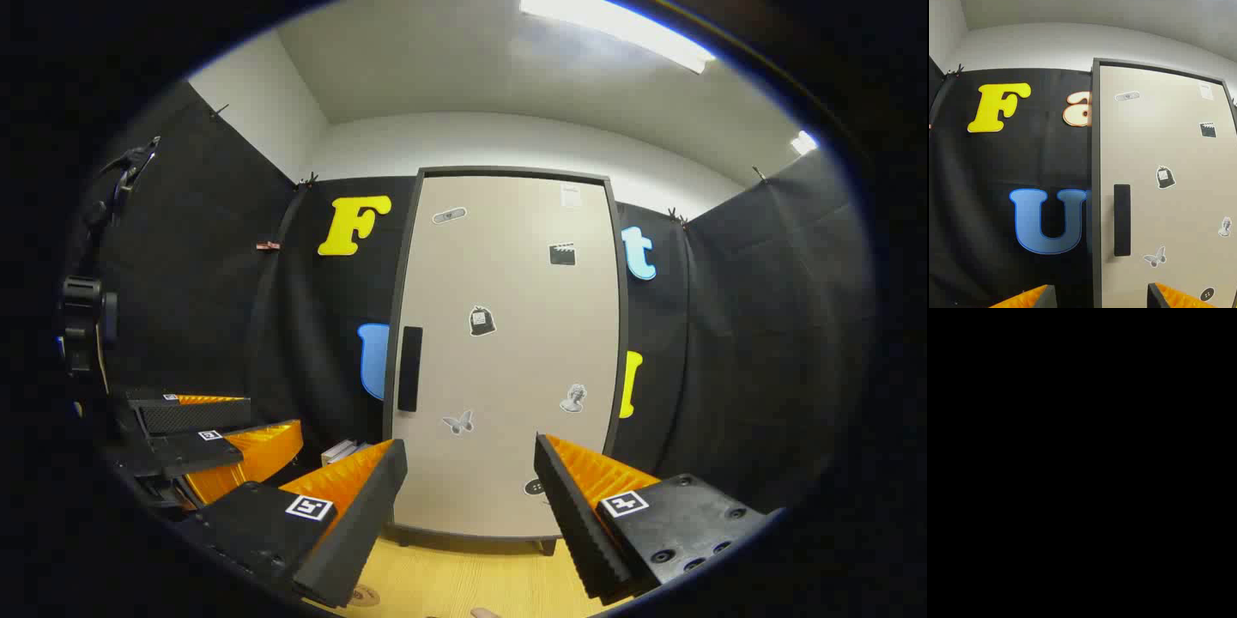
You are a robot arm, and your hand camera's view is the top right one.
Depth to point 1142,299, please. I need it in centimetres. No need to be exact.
I'd estimate 32 centimetres.
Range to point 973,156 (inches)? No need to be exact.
Maybe 34 inches.
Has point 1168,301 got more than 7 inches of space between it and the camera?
no
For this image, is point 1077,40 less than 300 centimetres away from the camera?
yes
